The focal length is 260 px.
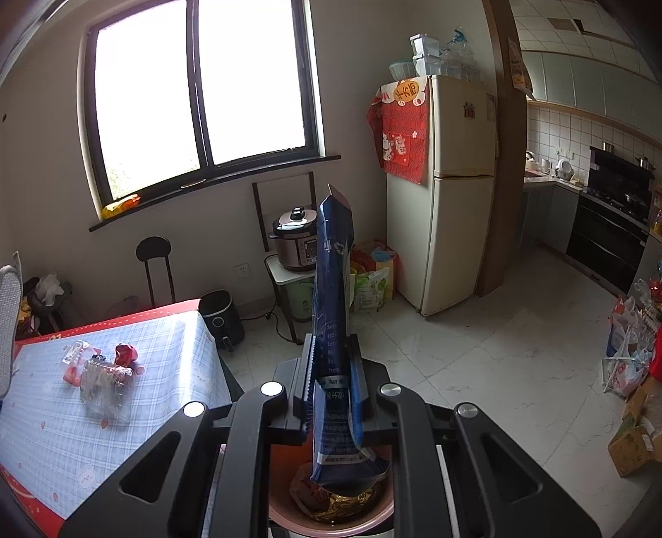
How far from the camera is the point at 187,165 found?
1252mm

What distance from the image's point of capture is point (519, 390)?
954 millimetres

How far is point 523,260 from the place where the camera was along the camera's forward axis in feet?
6.45

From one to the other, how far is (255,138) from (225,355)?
4.376ft

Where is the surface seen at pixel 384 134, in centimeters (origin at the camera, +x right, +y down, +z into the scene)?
(32.6, -83.1, 131.5)

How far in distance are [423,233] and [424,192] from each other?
0.23 meters

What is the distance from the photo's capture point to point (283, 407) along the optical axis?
0.07 metres

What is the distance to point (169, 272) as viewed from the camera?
1139 mm

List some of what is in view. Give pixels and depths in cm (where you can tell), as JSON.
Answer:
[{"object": "pink bin", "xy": [331, 513]}, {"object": "flattened blue carton", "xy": [334, 331], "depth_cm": 10.8}]

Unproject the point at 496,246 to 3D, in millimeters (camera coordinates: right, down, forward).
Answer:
(1121, -196, 1439)

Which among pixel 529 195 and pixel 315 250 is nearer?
pixel 315 250

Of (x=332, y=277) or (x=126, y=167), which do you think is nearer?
(x=332, y=277)

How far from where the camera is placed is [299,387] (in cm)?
8.1

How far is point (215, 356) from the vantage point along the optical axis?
53.4 cm

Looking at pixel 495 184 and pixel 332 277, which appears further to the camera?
pixel 495 184

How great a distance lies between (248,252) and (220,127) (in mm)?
802

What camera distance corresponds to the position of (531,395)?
90.6 cm

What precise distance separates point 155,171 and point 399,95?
4.761 feet
